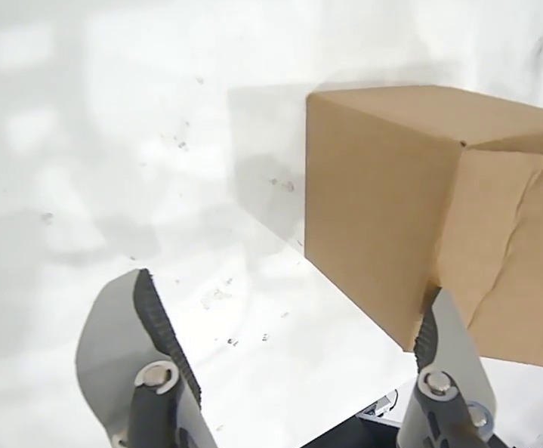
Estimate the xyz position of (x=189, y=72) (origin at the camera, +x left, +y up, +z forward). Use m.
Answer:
(0.027, 0.050, 0.136)

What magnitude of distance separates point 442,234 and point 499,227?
0.023m

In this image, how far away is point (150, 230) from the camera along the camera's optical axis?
0.499 feet

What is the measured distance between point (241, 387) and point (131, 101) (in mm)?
165

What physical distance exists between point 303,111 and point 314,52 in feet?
0.071

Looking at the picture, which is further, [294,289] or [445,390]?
[294,289]

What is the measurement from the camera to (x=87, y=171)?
5.26 inches

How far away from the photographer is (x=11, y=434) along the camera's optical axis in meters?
0.157

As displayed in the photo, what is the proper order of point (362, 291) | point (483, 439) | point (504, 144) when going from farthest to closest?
1. point (362, 291)
2. point (504, 144)
3. point (483, 439)

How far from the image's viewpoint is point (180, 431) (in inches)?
2.81

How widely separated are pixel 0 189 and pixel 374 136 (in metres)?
0.121

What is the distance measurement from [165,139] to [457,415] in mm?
128

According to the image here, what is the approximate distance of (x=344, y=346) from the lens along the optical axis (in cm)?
24.9

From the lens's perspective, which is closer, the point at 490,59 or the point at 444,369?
the point at 444,369

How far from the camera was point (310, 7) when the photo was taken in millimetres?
144

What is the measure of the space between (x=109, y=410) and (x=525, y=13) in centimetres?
25.7

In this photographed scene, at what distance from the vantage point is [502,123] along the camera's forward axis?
12.5cm

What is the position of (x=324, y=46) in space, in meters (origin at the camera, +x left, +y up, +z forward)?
(-0.021, 0.068, 0.153)

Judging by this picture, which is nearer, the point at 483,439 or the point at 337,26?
the point at 483,439

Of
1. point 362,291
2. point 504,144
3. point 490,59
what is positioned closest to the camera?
point 504,144

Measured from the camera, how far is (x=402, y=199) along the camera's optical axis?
123 millimetres

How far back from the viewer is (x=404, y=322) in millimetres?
134

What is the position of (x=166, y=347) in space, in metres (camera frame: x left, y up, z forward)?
(0.028, -0.032, 0.094)
